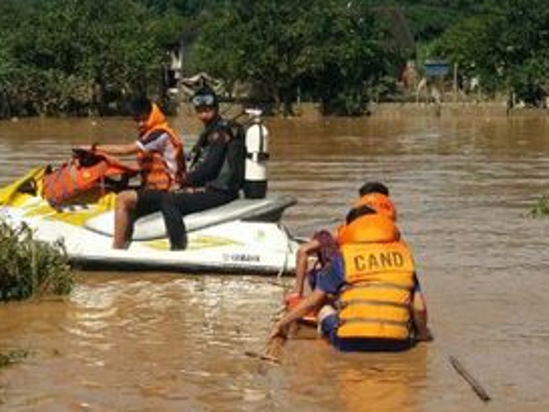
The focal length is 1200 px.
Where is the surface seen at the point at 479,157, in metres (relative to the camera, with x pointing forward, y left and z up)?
(23.66, -3.97, 0.94)

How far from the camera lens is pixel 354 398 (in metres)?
6.81

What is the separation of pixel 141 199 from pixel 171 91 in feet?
121

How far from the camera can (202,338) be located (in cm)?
815

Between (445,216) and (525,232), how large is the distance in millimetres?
1568

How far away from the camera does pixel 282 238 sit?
1020 centimetres

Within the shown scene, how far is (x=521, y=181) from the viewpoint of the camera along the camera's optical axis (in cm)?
1894

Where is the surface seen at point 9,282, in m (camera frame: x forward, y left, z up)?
(9.14, 2.03, -0.59)

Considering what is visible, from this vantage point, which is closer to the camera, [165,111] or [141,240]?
[141,240]

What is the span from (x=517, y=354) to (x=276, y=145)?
1952 cm

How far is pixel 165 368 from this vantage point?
7.32 m

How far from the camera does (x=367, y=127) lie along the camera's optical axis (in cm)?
3448

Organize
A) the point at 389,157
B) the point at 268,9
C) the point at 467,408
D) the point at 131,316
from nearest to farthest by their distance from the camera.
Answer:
the point at 467,408
the point at 131,316
the point at 389,157
the point at 268,9

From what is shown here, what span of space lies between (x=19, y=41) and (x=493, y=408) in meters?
35.1

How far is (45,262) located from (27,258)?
0.72 ft

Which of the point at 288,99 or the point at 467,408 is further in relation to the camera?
the point at 288,99

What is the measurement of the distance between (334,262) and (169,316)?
5.28ft

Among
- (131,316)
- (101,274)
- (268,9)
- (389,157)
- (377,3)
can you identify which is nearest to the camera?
(131,316)

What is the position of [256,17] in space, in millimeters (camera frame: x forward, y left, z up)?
(39367, 594, 6201)

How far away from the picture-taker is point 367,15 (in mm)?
41996

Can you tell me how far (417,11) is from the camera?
75.5 meters

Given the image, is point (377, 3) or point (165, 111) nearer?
point (165, 111)

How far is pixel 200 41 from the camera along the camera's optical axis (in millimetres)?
41520
